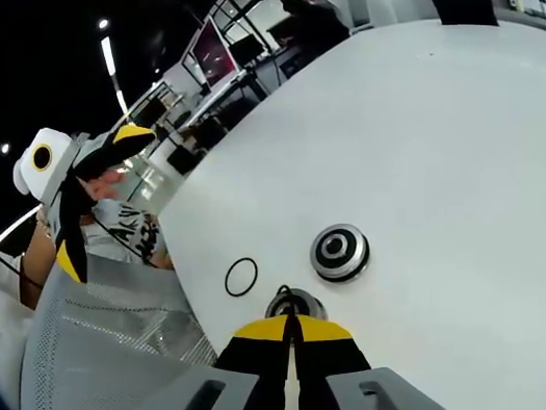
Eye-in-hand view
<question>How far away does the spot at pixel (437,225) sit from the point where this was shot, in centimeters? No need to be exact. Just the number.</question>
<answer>12</answer>
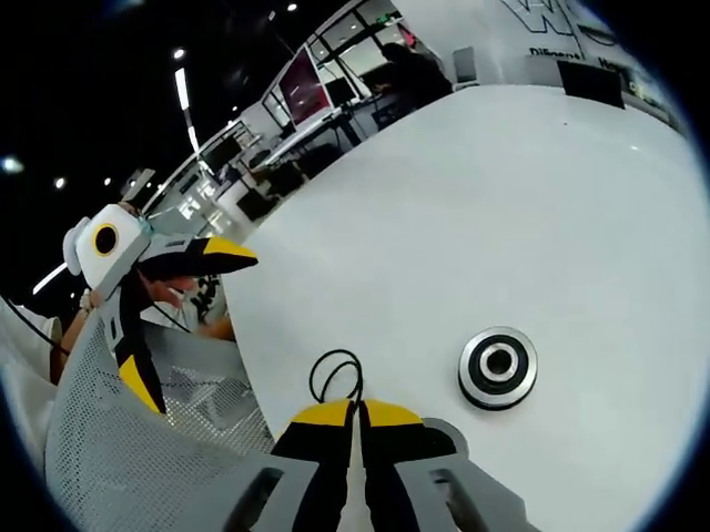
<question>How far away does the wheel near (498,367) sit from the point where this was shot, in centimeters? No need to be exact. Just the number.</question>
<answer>9</answer>
